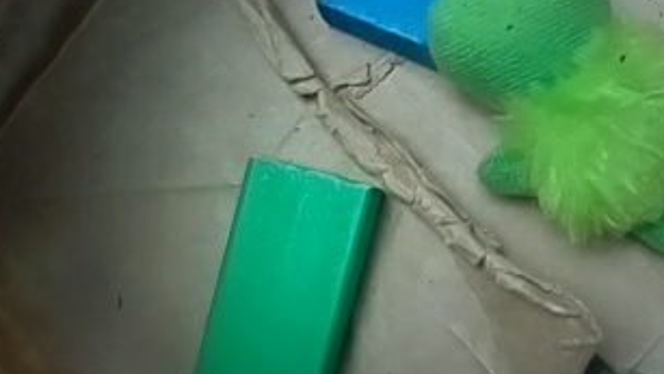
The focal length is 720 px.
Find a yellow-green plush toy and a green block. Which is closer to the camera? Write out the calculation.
Yellow-green plush toy: at (608, 135), depth ≈ 14.4 cm
Green block: at (306, 221), depth ≈ 16.8 cm
Depths: 14.4 < 16.8
Answer: yellow-green plush toy
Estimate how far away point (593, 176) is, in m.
0.146
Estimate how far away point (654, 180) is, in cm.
14.5
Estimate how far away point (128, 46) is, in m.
0.181
